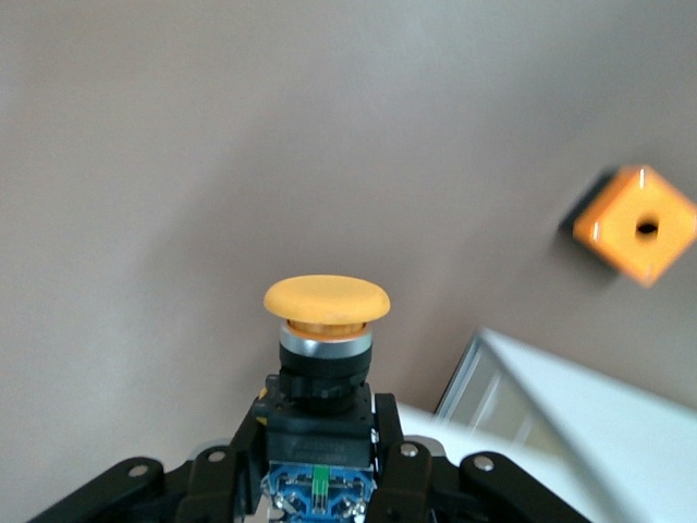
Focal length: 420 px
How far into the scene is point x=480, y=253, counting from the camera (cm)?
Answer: 45.0 cm
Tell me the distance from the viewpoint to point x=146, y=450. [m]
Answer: 0.517 m
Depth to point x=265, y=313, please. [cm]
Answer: 47.1 cm
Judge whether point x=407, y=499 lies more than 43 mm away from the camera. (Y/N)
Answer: Y
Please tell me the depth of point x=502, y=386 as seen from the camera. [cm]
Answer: 37.4 cm
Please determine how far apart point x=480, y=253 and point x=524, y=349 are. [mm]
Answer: 118 mm
